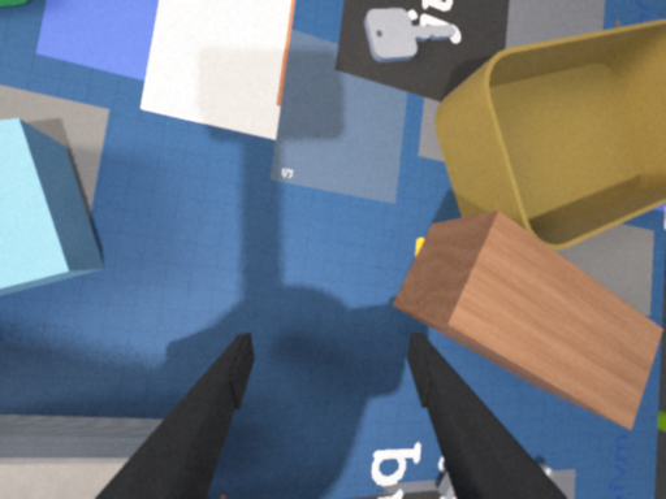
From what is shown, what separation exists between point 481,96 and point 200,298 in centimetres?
16.3

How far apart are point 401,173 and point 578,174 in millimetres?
132

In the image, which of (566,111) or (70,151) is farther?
(566,111)

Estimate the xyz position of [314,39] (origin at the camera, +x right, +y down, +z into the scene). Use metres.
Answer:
(-0.010, -0.112, 0.154)

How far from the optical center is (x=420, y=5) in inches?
6.77

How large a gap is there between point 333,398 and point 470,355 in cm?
8.6

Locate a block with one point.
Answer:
[65,454]

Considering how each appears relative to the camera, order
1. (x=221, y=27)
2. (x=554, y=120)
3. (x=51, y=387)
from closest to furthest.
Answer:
(x=51, y=387) < (x=221, y=27) < (x=554, y=120)

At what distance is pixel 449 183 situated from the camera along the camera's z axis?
0.173 m

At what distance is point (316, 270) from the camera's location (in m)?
0.150

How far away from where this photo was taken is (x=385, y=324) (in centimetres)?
15.9

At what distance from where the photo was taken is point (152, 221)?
131 millimetres

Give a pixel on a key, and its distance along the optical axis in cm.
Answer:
[399,34], 16.3 cm

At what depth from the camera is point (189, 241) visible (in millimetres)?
135

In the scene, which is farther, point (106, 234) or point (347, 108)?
point (347, 108)

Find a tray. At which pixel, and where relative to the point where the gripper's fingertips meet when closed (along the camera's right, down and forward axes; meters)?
(562, 133), offset (0.156, -0.122, 0.063)

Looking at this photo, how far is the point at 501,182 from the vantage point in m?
0.141

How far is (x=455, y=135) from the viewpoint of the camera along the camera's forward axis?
0.519 ft

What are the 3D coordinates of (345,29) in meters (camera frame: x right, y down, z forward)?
(0.007, -0.122, 0.159)
